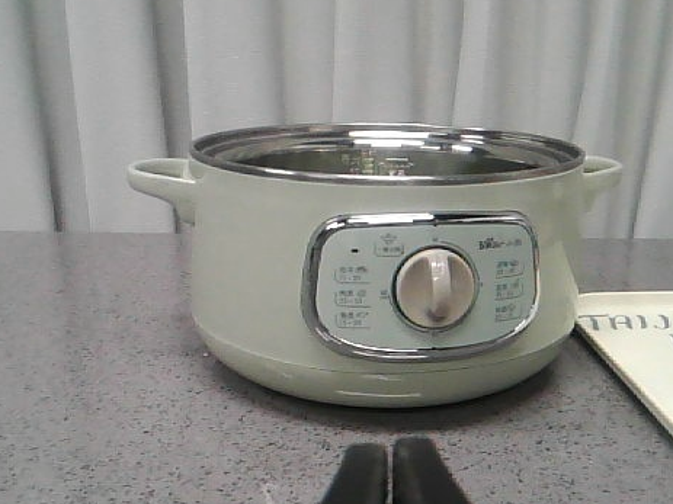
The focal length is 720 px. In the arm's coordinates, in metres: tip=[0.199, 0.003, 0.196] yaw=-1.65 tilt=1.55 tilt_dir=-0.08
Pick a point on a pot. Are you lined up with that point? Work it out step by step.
Pot: at (387, 266)
Where the gripper would land if it went straight down: below the image
Gap right in the image ≈ 0.005 m
Gap up in the image ≈ 0.223 m
Image right, in the arm's axes = (cos(yaw), sin(yaw)) = (cos(-1.65), sin(-1.65)) = (-0.079, -0.997)
Image up, in the arm's axes = (-sin(yaw), cos(yaw)) = (0.997, -0.079)
Move = gap right × image right + gap up × image up = 0.005 × (-0.079, -0.997) + 0.223 × (0.997, -0.079) = (0.222, -0.023) m
New position = tip + move = (0.199, 0.003) + (0.222, -0.023) = (0.421, -0.020) m
Distance to move = √(0.222² + (-0.023)²) = 0.223 m
Lined up (within 0.02 m)? 0.223 ≥ 0.02, so no
